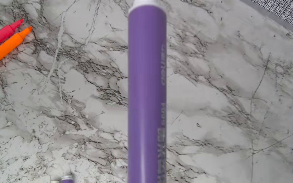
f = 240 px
Looking at this photo, is point (x=134, y=22) or point (x=221, y=48) farther from where the picture was taken? Return JSON.
Answer:
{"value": "point (x=221, y=48)"}
Along the viewing direction, how far away is the purple pen @ (x=145, y=122), in centimeters? Return JSON.
Answer:
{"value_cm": 8.7}
What's the camera's distance to point (x=285, y=4), in centimeters? Return JSON.
Answer:
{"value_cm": 51.8}
Could you estimate how far point (x=107, y=177) is from the camera, in centimeters? Return JSON.
Answer:
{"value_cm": 34.9}
From the camera, how far is point (x=69, y=168), in centimeters? Return JSON.
Answer:
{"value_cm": 34.9}
Checking: how far is point (x=148, y=8) from my camera right now, in centimeters? Return JSON.
Answer:
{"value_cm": 9.4}
